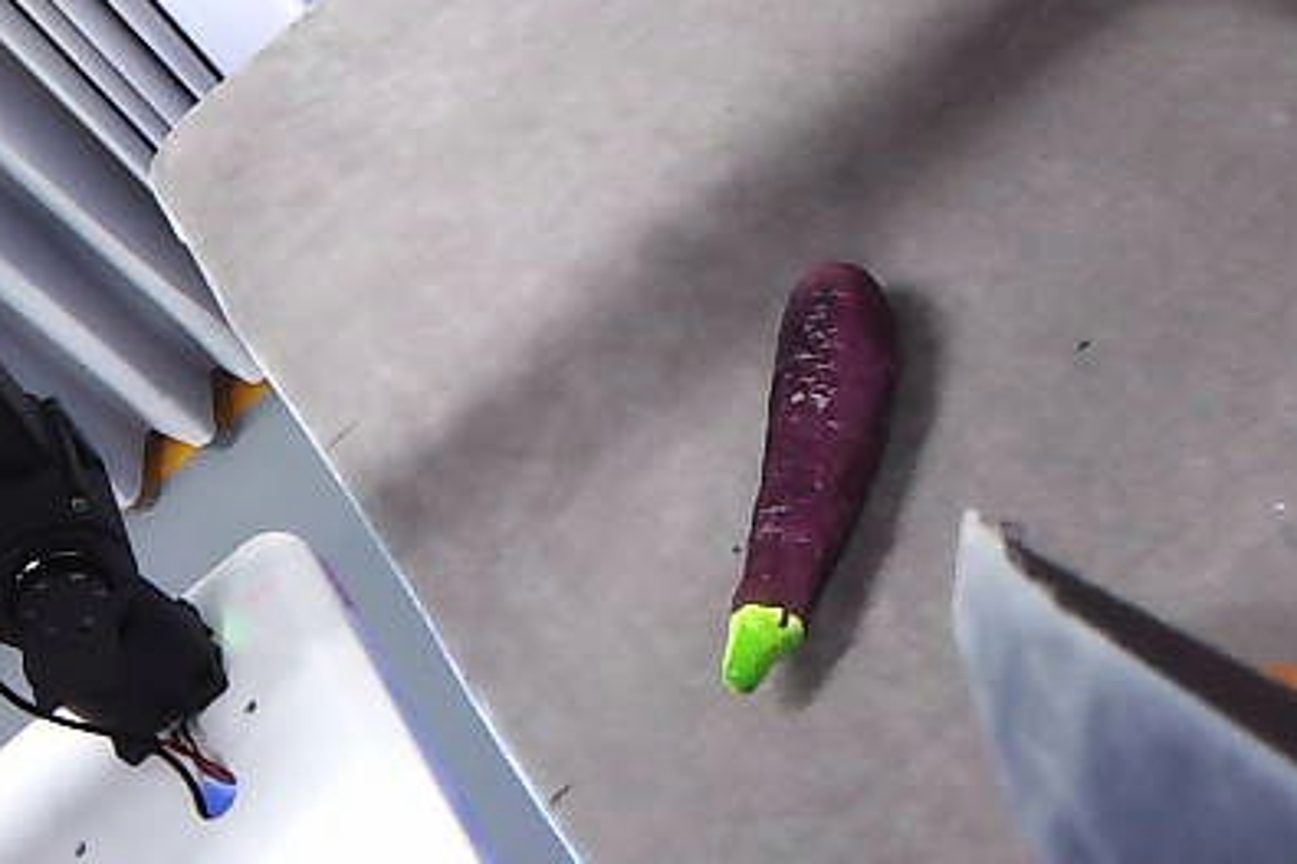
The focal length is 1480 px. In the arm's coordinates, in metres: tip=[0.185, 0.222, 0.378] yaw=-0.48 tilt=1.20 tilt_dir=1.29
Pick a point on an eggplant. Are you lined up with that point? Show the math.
Eggplant: pixel (832, 376)
Where the gripper would land if lowered straight down: below the image
Error right in the image ≈ -0.005 m
Error up in the image ≈ 0.276 m
Image right, in the arm's axes = (cos(yaw), sin(yaw)) = (cos(-0.48), sin(-0.48)) = (0.887, -0.462)
Image up, in the arm's axes = (-sin(yaw), cos(yaw)) = (0.462, 0.887)
Move = error right · image right + error up · image up = -0.005 · (0.887, -0.462) + 0.276 · (0.462, 0.887) = (0.123, 0.247) m
Target = tip + move = (0.185, 0.222) + (0.123, 0.247) = (0.308, 0.469) m
Distance to move = √(0.123² + 0.247²) = 0.276 m
Lined up (within 0.02 m)? 0.276 ≥ 0.02, so no
